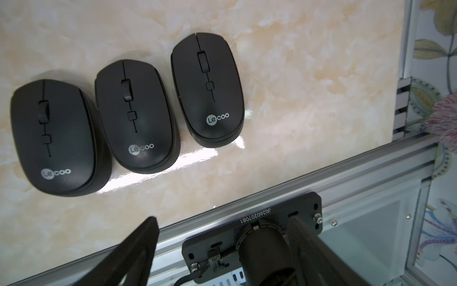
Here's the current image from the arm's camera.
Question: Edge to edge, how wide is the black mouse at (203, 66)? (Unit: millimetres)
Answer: about 55 mm

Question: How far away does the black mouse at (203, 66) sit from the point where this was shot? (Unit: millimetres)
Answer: about 133 mm

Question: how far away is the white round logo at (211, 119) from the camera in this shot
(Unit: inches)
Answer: about 5.5 in

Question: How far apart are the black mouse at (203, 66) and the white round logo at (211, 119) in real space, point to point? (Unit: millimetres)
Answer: about 42 mm

